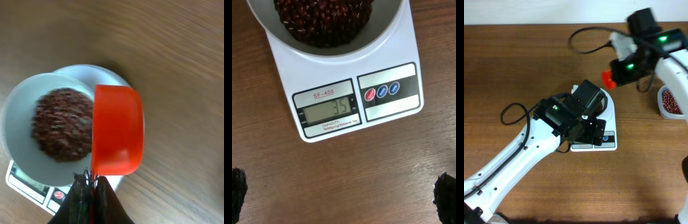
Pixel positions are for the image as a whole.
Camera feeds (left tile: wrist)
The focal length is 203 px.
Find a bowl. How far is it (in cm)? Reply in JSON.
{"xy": [18, 127], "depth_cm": 24.4}
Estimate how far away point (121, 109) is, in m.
0.112
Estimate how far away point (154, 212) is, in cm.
27.3
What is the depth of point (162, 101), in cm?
26.1
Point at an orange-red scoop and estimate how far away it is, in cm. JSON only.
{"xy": [116, 130], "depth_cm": 10.8}
